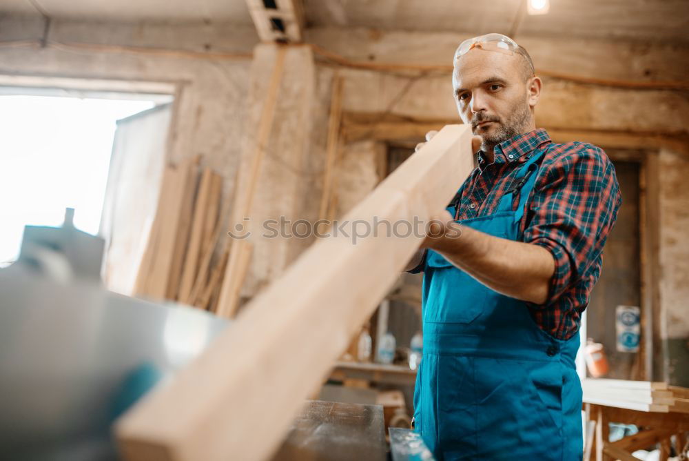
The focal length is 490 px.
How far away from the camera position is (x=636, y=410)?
8.39ft

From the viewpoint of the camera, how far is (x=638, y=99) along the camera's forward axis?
15.1ft

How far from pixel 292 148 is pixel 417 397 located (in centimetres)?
326

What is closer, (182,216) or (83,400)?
(83,400)

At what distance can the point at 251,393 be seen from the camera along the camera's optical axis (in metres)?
0.46

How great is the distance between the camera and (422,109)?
4.71 m

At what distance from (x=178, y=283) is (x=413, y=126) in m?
2.62

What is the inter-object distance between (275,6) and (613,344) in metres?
4.24

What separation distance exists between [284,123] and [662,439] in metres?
3.63

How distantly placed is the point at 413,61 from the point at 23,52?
4.16 metres

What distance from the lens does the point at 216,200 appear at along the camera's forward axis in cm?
462

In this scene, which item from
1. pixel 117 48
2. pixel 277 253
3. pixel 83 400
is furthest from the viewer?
pixel 117 48

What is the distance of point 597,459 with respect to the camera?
2.75 metres

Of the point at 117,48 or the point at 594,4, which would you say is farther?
the point at 117,48

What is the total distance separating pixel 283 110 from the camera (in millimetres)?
4520

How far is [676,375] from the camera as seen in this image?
4.17 m

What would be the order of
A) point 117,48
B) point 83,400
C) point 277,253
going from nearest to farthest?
point 83,400 < point 277,253 < point 117,48

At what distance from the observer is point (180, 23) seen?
5.14m

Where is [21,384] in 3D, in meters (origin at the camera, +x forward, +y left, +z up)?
(0.56, 0.37, -0.17)

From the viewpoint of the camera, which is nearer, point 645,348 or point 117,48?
point 645,348

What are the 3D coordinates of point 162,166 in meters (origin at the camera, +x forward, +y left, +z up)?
(4.93, 1.84, 0.64)

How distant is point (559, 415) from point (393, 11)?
426cm

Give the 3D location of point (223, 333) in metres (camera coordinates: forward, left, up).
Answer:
(0.49, 0.12, -0.10)
